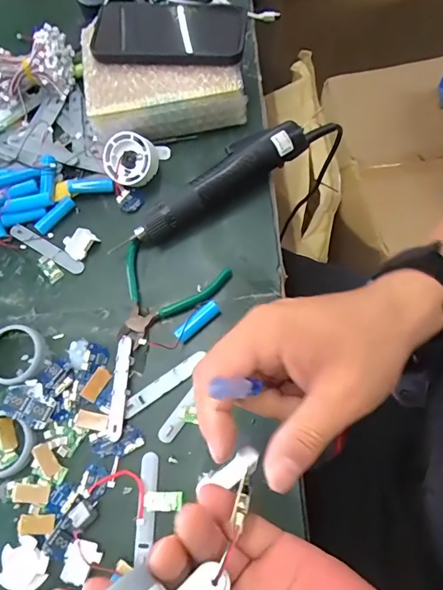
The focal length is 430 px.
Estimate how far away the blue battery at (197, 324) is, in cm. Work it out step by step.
Edges: (177, 339), (217, 304)
Real size parallel to the image plane ≈ 5.1 cm
Size in the image = sqrt((217 - 177)^2 + (339 - 304)^2) = 53 px
Distance = focal length * real size / size in the image = 430 * 5.1 / 53 = 41.4 cm
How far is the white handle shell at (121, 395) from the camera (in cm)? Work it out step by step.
Edges: (125, 335), (113, 442)
Real size parallel to the image plane ≈ 10.1 cm
Size in the image = sqrt((125 - 113)^2 + (442 - 335)^2) = 108 px
Distance = focal length * real size / size in the image = 430 * 10.1 / 108 = 40.2 cm
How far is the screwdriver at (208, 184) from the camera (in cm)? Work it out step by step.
Edges: (130, 240), (301, 128)
Real size parallel to the image plane ≈ 21.5 cm
Size in the image = sqrt((301 - 130)^2 + (240 - 128)^2) = 204 px
Distance = focal length * real size / size in the image = 430 * 21.5 / 204 = 45.3 cm
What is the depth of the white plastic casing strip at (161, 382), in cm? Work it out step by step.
Edges: (125, 410), (204, 355)
Real size parallel to the image plane ≈ 9.1 cm
Size in the image = sqrt((204 - 125)^2 + (410 - 355)^2) = 96 px
Distance = focal length * real size / size in the image = 430 * 9.1 / 96 = 40.8 cm
